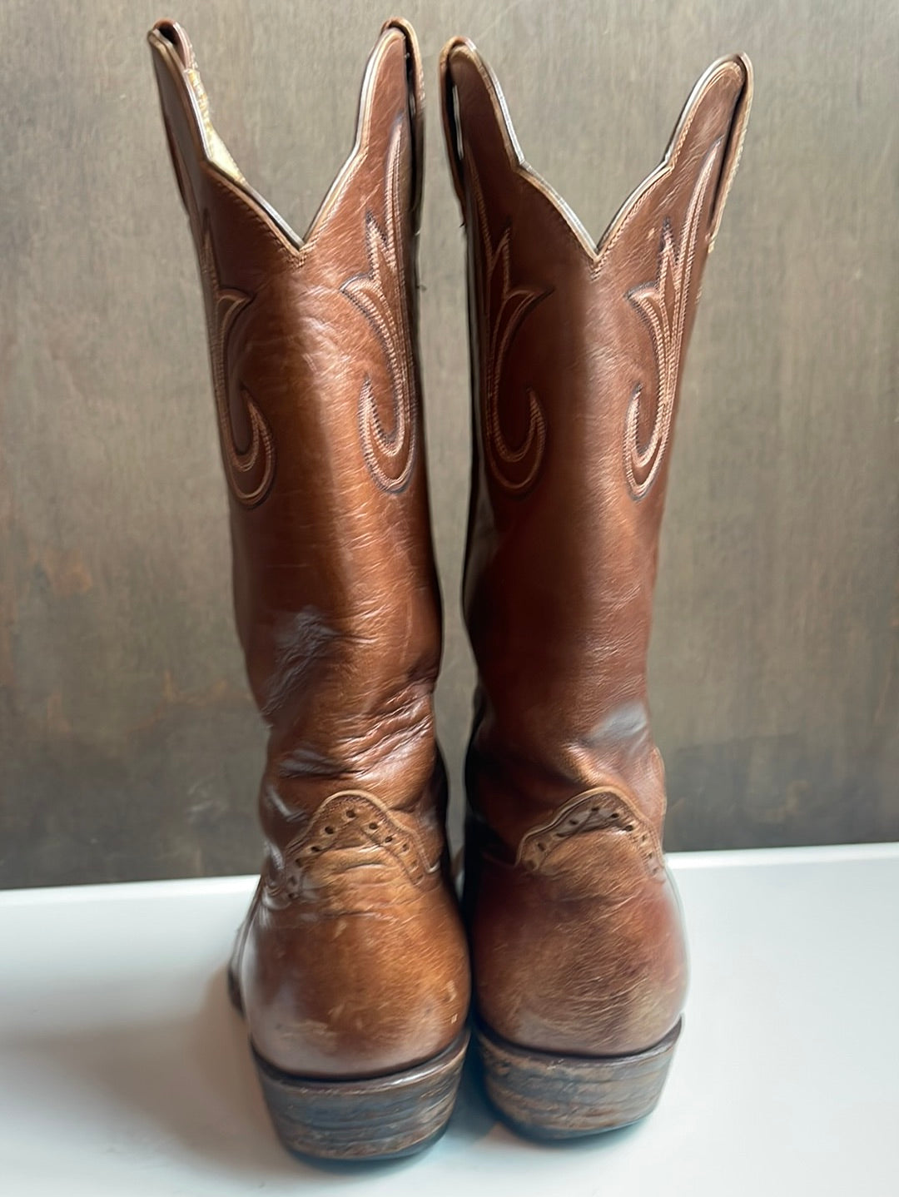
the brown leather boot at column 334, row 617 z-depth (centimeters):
48.9
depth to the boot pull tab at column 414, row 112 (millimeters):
499
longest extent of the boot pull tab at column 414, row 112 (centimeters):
6.5
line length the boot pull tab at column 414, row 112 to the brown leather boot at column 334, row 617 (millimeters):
161
